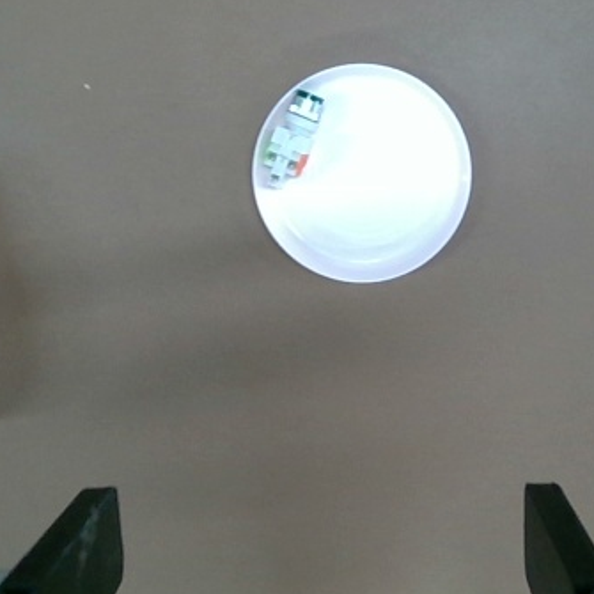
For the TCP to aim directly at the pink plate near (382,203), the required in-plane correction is 0.028 m to the right and 0.049 m up.
